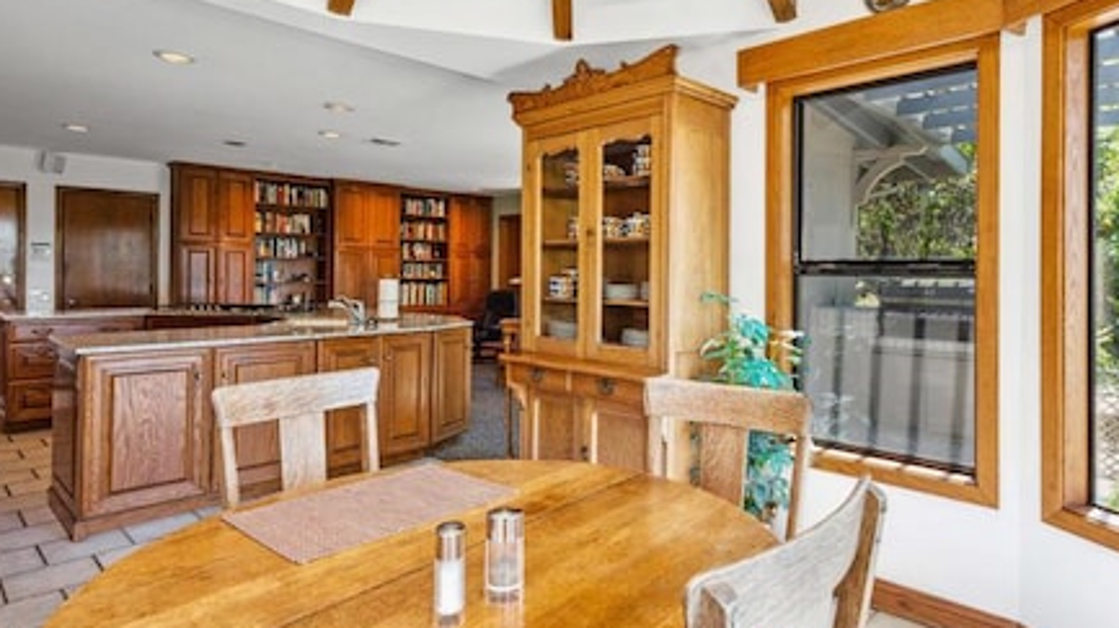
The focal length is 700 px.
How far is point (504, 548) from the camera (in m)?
1.144
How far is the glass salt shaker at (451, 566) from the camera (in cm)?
107.0
